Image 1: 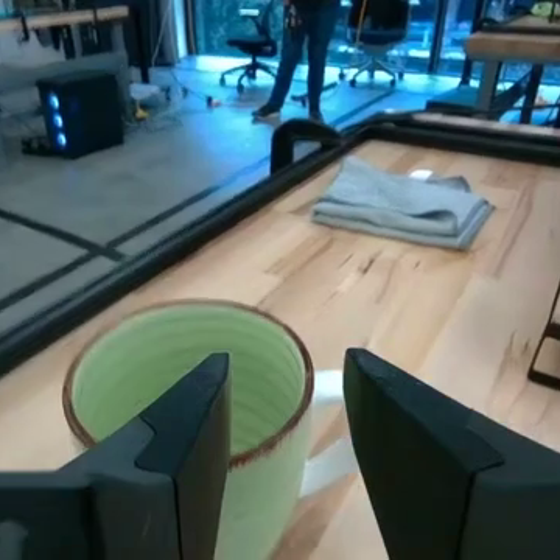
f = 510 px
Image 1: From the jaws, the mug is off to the left as seen in the photo.
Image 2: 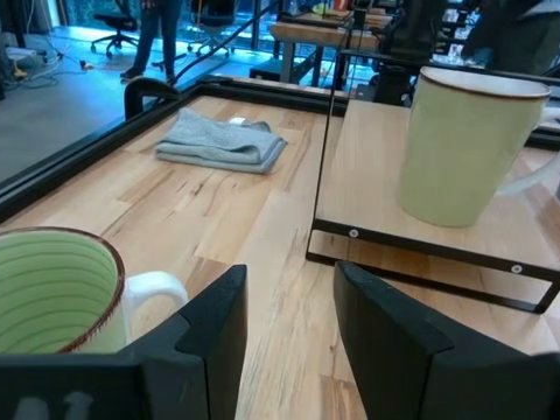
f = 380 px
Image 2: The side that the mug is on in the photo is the left.
